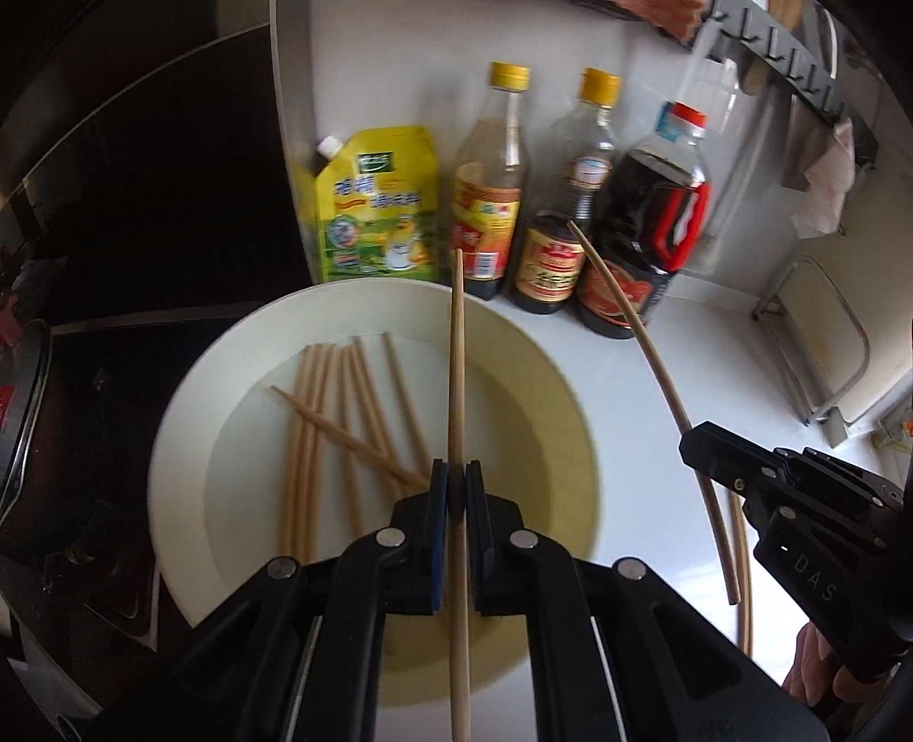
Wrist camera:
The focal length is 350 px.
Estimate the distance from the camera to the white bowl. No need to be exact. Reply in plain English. The distance between the lens and the white bowl is 0.22m.
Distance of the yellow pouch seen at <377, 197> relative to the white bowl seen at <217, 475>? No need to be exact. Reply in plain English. The yellow pouch seen at <377, 197> lies at a distance from the white bowl seen at <217, 475> of about 0.29m.
